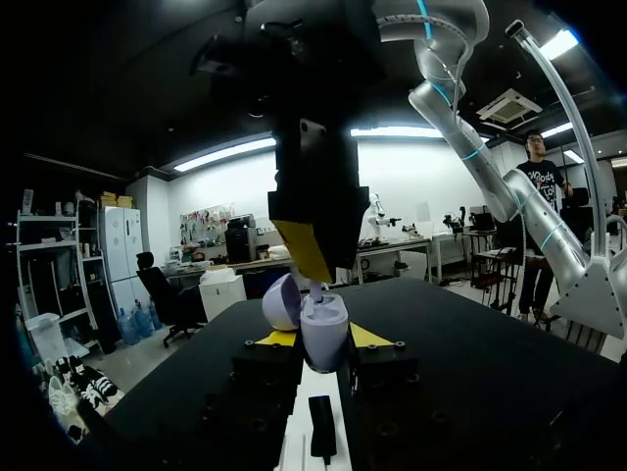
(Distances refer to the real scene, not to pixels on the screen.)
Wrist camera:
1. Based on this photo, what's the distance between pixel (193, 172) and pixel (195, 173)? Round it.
6 centimetres
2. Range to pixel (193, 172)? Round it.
307 centimetres
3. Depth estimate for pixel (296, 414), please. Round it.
18 centimetres
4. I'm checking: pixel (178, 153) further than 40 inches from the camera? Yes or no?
Yes
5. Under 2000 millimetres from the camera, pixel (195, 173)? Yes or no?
No
